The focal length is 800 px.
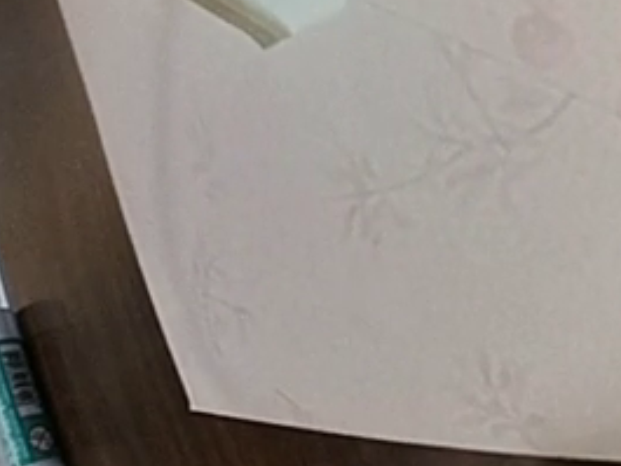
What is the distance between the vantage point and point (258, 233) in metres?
0.142

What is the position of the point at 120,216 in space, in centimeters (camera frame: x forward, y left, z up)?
(19.6, 4.8, 0.3)

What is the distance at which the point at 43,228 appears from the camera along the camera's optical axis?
0.253 m

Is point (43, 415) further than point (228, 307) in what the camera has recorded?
Yes

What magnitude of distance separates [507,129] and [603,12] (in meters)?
0.020

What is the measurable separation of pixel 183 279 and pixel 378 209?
67 millimetres

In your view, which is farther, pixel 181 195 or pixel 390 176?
pixel 181 195

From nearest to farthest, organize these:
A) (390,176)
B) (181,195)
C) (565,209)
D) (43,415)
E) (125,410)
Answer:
(565,209)
(390,176)
(181,195)
(125,410)
(43,415)

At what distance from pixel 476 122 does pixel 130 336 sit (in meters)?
0.132

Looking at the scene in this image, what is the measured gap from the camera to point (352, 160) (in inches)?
4.65

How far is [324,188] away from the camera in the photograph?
4.90 inches

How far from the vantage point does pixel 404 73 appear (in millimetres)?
106

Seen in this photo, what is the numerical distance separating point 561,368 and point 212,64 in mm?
86

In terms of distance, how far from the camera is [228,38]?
0.455ft

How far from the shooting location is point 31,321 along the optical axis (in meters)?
0.281

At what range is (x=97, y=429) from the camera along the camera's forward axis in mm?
239

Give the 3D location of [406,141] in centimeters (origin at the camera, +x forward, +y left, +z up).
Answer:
(10.8, -1.3, 1.3)

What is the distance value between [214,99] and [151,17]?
29 mm

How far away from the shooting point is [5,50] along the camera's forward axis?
272 millimetres

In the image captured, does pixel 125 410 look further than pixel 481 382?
Yes

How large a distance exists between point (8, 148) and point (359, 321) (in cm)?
20.1

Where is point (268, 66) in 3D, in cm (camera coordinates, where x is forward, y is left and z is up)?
(13.1, 0.7, 2.7)

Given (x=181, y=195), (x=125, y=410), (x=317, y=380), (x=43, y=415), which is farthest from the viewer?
(x=43, y=415)
